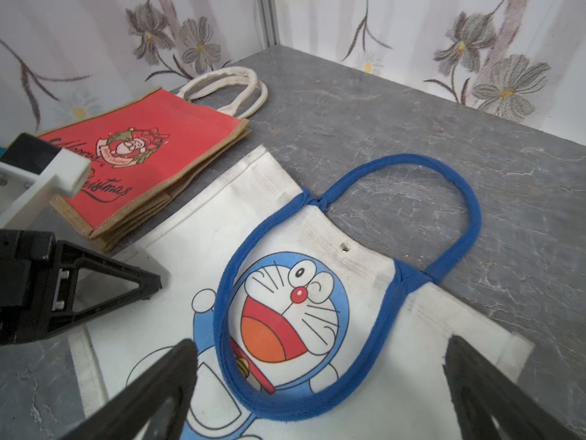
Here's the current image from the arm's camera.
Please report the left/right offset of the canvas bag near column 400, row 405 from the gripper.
Just about 0.064 meters right.
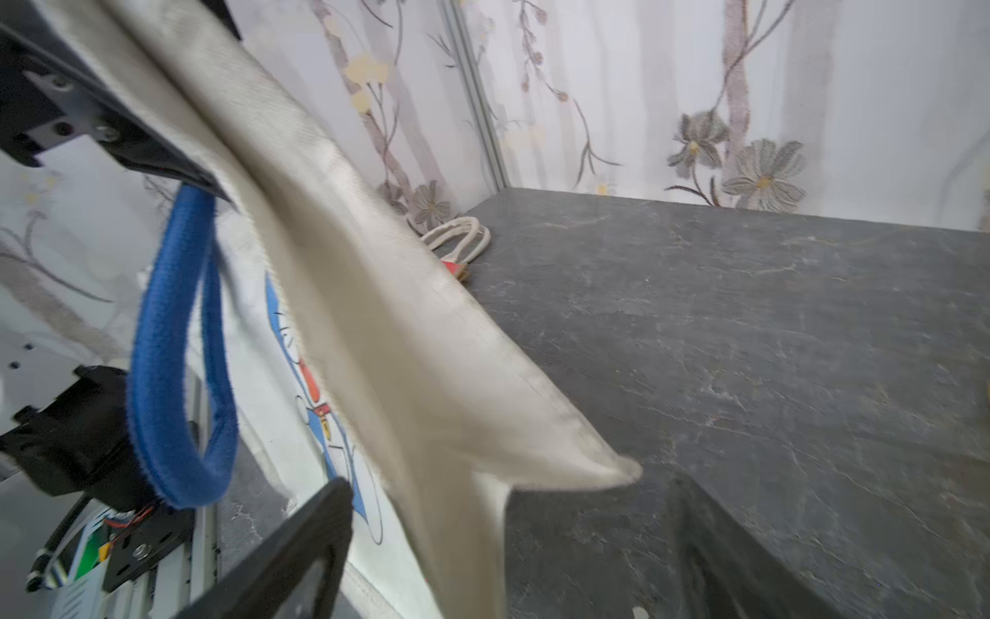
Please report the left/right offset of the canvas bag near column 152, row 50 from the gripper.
Just about 0.113 meters left.
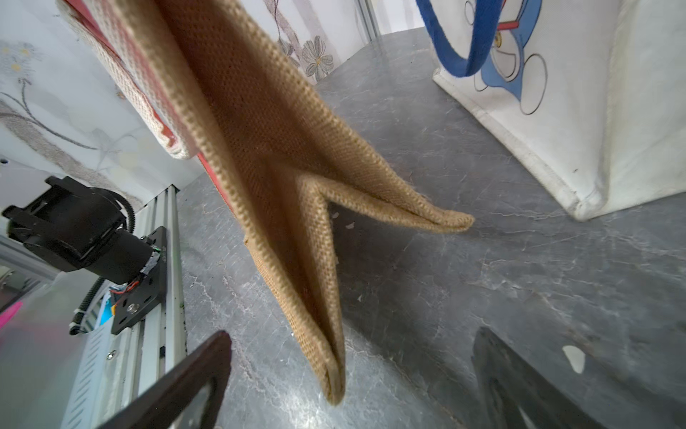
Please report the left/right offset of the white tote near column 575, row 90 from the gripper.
Just about 0.152 meters right.
